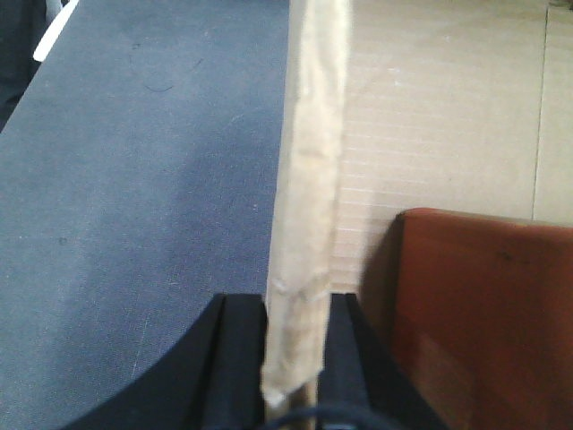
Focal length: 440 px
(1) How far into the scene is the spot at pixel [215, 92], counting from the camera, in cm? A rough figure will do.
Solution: 59 cm from the camera.
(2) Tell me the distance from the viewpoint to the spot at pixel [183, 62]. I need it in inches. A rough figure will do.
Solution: About 25 in.
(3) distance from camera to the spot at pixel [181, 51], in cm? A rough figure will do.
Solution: The depth is 63 cm.
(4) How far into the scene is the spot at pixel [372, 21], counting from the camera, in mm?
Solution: Estimated at 261 mm.
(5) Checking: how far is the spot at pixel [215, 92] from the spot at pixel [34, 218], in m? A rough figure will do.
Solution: About 0.27 m, straight-line.
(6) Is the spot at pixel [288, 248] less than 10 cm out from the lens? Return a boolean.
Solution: true
